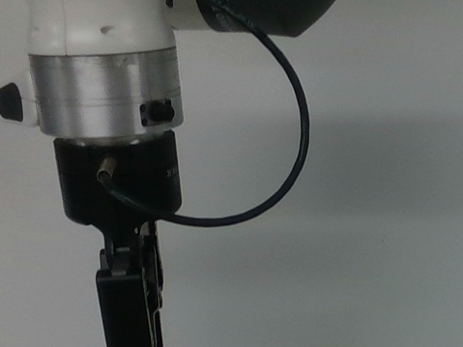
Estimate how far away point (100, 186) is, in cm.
52.1
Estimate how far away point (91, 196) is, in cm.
52.4
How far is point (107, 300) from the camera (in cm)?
51.4
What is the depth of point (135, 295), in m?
0.515
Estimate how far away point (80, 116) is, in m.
0.500
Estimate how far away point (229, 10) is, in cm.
55.5
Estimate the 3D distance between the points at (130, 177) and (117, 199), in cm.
1.6
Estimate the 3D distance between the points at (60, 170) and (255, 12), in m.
0.159
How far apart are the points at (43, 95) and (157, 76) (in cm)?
6.8
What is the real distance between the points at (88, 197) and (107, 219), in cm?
1.8
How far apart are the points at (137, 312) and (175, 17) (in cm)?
20.2
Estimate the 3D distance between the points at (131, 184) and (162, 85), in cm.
6.2
